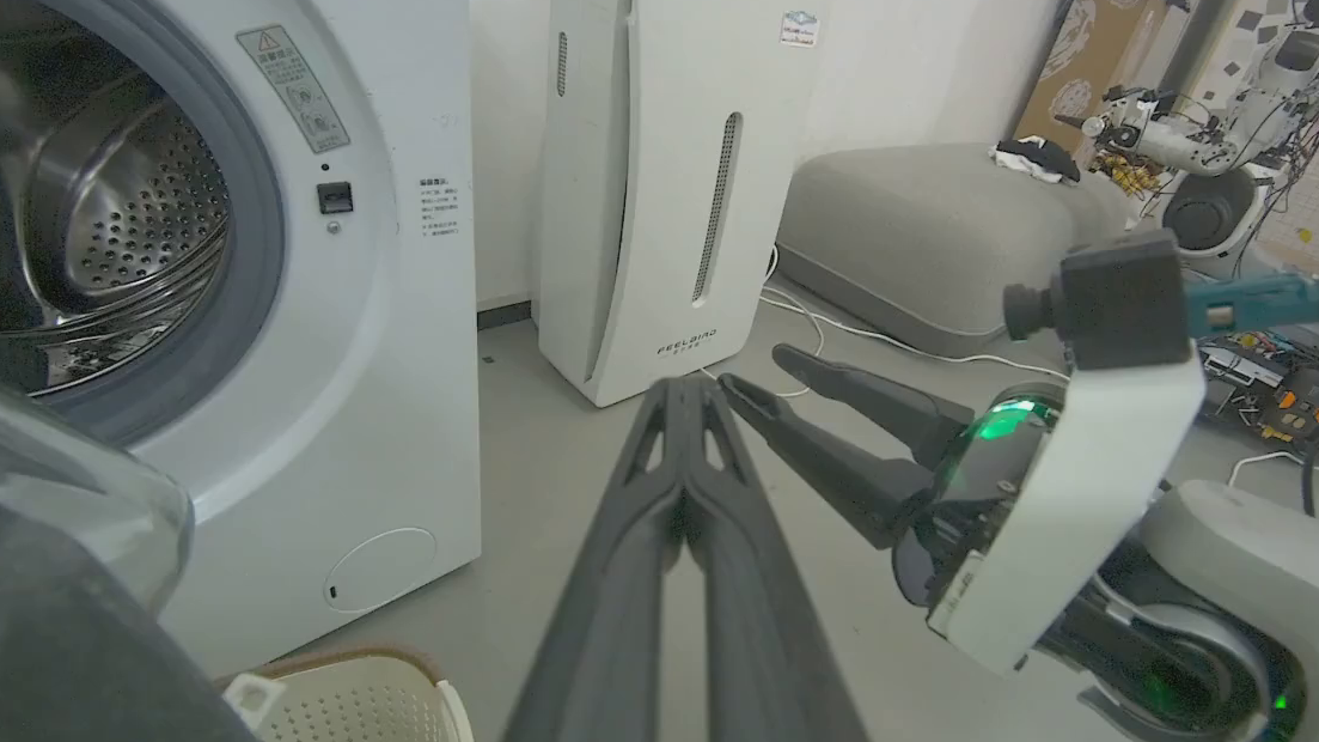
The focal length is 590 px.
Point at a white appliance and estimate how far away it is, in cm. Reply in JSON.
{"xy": [688, 19], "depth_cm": 69.9}
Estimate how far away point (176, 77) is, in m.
0.318
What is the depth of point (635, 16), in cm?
67.8
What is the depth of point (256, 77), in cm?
34.9
